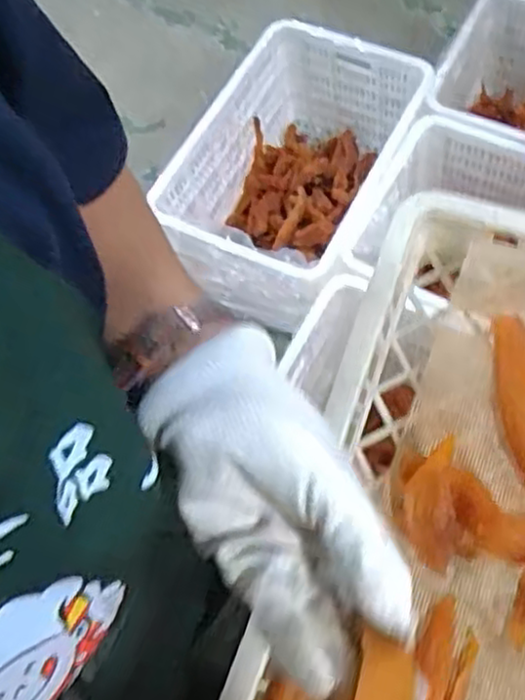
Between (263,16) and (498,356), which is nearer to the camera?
(498,356)

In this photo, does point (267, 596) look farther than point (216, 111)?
No

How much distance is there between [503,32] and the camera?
1.427 meters

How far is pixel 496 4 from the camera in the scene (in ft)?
4.579

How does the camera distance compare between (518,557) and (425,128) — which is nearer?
(518,557)

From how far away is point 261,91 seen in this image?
1.437 metres

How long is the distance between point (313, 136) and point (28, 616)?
146.3cm

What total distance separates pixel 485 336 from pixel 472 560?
0.144m

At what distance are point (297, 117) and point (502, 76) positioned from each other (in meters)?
0.459

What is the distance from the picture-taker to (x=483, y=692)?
41.7 centimetres

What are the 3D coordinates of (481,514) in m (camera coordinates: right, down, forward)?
(0.132, 0.098, 0.424)

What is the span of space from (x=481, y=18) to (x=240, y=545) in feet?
4.669

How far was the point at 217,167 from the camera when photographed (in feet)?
4.658

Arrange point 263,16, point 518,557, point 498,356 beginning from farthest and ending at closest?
point 263,16 > point 498,356 > point 518,557

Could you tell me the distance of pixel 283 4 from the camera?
1927 millimetres

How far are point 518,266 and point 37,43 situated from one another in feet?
1.057

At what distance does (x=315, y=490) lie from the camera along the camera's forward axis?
292 mm

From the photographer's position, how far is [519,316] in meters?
0.460

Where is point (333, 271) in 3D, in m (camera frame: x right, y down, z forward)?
(0.118, -0.129, 1.162)

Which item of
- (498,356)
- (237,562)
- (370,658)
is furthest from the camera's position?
(498,356)

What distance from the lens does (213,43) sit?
176.2 cm

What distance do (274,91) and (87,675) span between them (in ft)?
4.412

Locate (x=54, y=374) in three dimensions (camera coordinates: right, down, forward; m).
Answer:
(-0.072, 0.008, 0.257)
